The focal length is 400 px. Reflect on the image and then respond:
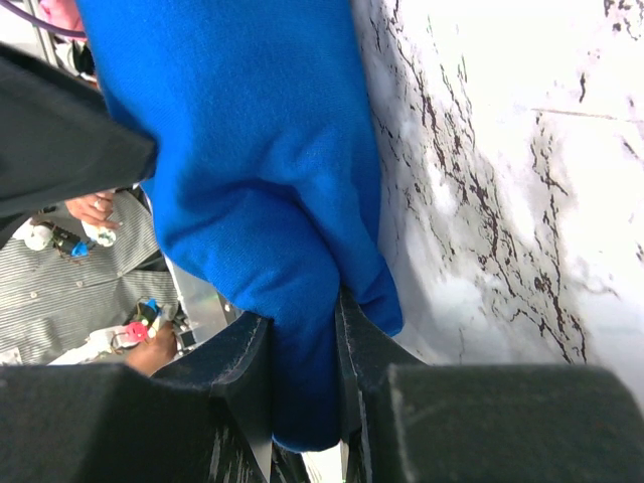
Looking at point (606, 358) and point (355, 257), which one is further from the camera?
point (355, 257)

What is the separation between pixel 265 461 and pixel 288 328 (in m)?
0.034

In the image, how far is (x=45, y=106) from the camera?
9.7cm

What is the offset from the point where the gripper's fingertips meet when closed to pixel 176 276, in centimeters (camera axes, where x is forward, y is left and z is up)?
(60.3, 27.7, -4.2)

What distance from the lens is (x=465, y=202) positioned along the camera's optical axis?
107mm

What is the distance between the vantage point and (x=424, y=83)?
0.107 m

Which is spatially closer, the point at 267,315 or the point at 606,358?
the point at 606,358

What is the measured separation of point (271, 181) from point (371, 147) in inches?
1.42

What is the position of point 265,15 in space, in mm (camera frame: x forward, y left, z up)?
(100, 15, 58)

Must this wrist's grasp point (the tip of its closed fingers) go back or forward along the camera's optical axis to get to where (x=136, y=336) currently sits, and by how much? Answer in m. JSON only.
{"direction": "forward", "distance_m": 0.723}

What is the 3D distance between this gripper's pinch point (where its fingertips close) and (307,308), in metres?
0.037

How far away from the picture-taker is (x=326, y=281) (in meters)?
0.116

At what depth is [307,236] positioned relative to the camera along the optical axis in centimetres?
11.5

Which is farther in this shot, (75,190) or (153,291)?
(153,291)

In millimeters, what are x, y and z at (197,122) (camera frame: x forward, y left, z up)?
(99, 32, 30)

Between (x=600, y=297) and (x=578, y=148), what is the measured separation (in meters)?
0.032

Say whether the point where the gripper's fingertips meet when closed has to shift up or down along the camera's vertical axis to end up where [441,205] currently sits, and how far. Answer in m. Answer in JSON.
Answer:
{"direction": "up", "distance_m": 0.031}

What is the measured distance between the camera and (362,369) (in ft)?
0.245

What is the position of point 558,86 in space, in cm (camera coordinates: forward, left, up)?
(7.8, -4.7, 3.2)

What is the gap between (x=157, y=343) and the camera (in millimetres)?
843

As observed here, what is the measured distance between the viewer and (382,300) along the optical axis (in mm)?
142

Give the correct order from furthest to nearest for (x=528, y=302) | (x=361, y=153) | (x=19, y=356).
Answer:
1. (x=19, y=356)
2. (x=361, y=153)
3. (x=528, y=302)

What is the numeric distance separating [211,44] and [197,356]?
0.074m

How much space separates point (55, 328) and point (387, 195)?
1120 millimetres

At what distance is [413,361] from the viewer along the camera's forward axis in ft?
0.265

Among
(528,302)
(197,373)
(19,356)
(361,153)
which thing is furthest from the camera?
(19,356)
